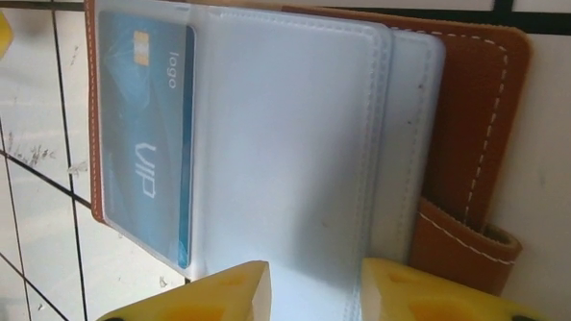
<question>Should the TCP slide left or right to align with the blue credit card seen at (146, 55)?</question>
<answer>left</answer>
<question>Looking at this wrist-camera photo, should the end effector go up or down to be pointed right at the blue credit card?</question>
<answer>up</answer>
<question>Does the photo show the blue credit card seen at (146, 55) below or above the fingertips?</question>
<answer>above</answer>
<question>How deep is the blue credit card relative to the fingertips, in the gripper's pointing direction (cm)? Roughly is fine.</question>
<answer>~6 cm</answer>
